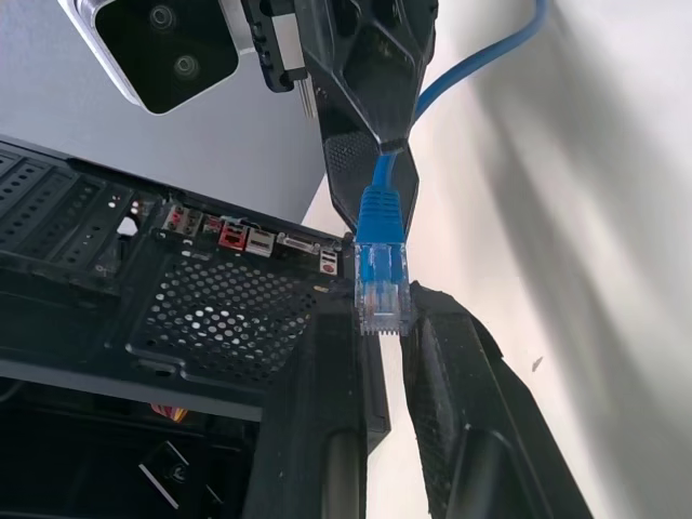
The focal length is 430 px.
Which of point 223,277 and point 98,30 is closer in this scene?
point 98,30

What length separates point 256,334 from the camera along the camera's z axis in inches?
10.91

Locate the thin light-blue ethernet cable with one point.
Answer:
[381, 283]

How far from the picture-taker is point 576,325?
150mm

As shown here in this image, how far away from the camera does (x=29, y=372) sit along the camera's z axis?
0.693ft

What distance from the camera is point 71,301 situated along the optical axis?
243mm

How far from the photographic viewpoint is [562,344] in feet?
0.504

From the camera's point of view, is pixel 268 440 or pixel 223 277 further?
pixel 223 277

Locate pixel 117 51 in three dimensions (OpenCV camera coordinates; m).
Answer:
(-0.072, -0.066, 0.132)

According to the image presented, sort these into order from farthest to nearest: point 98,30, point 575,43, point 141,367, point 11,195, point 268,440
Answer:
point 11,195 > point 141,367 > point 575,43 > point 98,30 > point 268,440

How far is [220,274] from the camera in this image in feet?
1.002

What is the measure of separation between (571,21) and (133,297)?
0.917 feet

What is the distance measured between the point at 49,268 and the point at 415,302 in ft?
0.842

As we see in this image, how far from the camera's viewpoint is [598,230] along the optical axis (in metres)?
0.154

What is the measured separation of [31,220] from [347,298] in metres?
0.284

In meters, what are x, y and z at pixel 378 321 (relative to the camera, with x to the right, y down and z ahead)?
(0.006, 0.012, 0.084)

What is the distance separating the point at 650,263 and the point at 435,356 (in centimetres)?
10.4

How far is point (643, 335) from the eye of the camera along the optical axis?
0.128 m
